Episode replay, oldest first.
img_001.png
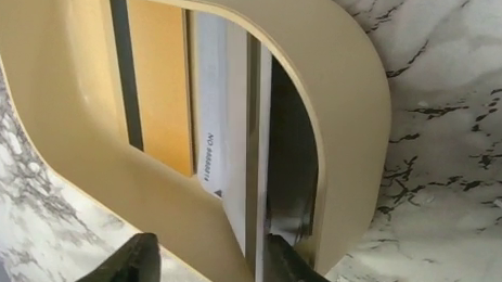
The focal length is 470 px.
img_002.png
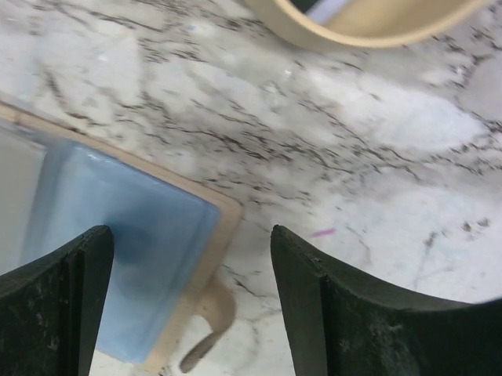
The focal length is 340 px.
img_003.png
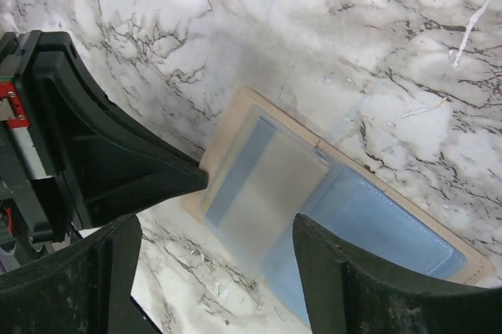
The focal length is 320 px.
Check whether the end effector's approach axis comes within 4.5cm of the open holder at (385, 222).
no
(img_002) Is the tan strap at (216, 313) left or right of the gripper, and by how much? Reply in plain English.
Laterally, the tan strap at (216, 313) lies away from the gripper tips by 1.2cm to the right.
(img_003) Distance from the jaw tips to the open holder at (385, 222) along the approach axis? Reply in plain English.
Along where the gripper points, the separation between its tips and the open holder at (385, 222) is 1.2cm.
